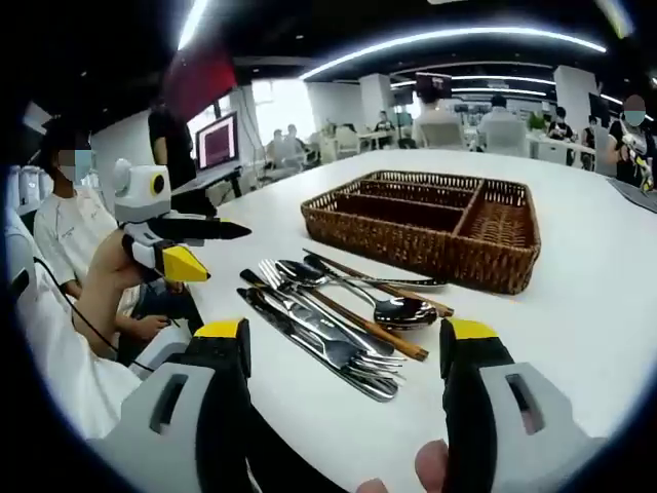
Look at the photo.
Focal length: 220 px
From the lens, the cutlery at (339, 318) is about 20cm away.
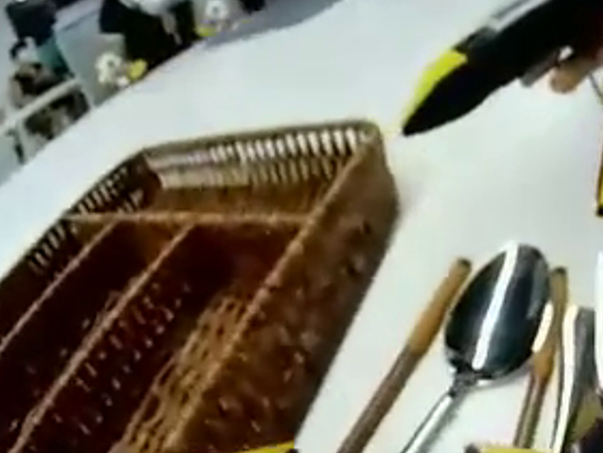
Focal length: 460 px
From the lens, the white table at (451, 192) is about 27cm away.
